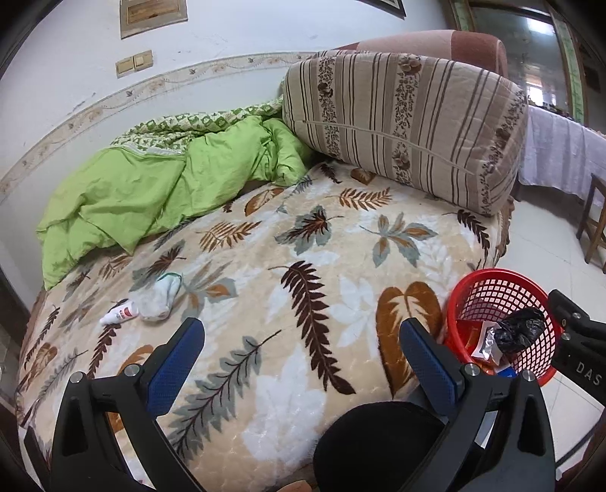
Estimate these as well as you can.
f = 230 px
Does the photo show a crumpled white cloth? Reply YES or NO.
YES.
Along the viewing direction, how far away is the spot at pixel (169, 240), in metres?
0.564 metres.
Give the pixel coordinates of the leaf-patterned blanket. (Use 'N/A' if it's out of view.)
(303, 265)
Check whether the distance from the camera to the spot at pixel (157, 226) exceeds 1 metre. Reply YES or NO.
NO.
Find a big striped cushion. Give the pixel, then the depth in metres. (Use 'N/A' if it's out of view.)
(402, 125), 0.471 metres
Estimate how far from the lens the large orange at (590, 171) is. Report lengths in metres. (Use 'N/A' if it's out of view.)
N/A
